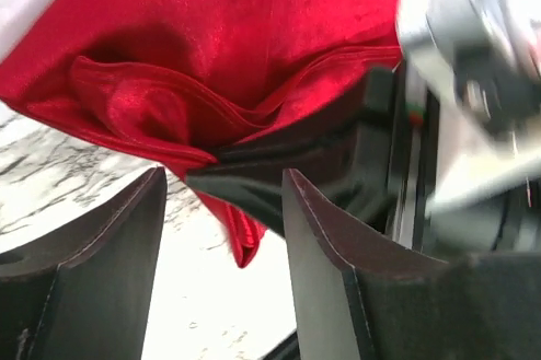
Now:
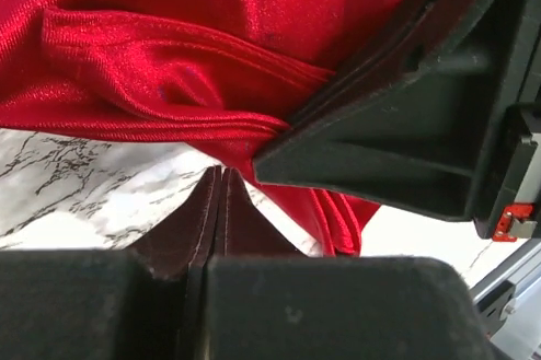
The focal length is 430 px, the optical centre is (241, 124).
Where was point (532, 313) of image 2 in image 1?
hidden
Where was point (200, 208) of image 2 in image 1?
on the gripper
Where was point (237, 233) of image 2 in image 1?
on the gripper
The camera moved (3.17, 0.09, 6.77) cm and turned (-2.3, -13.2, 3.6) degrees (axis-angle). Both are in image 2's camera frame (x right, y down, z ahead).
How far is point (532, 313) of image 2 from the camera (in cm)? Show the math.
Match in image 1: hidden, so can't triangulate
Estimated depth ~ 57.0 cm
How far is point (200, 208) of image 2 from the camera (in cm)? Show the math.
Match in image 1: it moves with the camera, so can't triangulate
Estimated depth ~ 10.4 cm
